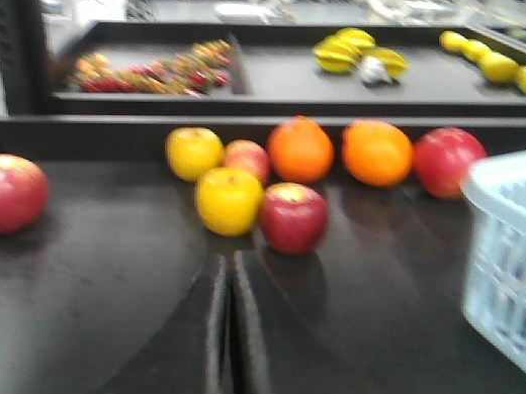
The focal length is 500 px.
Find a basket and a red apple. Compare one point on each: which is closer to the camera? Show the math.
Basket: pixel (515, 286), depth ≈ 41.9 cm
Red apple: pixel (445, 152), depth ≈ 69.2 cm
Compare the depths: 41.9 < 69.2
Closer to the camera: basket
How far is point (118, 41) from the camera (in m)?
1.521
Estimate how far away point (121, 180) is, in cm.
75.2
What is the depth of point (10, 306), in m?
0.494
